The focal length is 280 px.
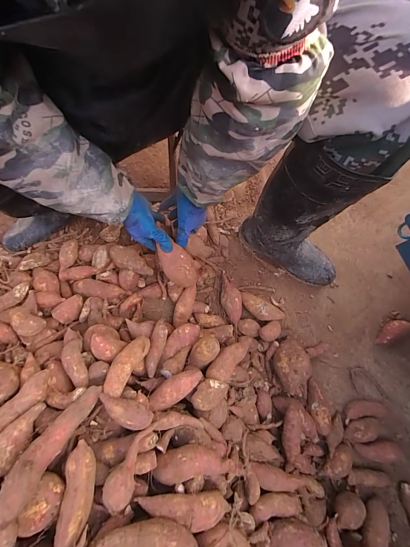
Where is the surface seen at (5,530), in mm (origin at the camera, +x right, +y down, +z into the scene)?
(-234, 301, 332)

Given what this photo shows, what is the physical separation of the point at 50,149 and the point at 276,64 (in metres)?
0.283

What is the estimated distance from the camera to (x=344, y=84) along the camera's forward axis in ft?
1.021

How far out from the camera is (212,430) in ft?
1.578

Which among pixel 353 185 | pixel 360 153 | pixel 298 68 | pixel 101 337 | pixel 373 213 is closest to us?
pixel 298 68

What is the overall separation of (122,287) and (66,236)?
0.635 ft

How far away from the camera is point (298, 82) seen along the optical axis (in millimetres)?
275

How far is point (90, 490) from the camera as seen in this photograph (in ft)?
1.225

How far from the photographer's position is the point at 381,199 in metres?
0.791

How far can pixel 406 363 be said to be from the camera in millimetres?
686

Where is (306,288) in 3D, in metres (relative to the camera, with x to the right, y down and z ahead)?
(0.255, 0.037, 0.711)

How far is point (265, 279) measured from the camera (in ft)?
2.347

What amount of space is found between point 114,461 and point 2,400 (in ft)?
0.654

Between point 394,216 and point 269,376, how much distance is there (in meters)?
0.551

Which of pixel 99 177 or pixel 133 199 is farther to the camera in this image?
pixel 133 199

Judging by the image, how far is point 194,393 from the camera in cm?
47.9

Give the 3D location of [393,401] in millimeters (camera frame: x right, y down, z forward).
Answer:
(438, 298, 658)

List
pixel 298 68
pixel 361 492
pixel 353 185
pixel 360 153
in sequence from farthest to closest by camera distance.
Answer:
pixel 361 492 → pixel 353 185 → pixel 360 153 → pixel 298 68

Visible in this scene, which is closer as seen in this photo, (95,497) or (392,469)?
(95,497)

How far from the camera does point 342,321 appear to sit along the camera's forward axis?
0.704 metres

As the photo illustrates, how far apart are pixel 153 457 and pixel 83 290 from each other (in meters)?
0.370

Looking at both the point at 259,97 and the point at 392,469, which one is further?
the point at 392,469

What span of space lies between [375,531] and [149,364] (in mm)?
549
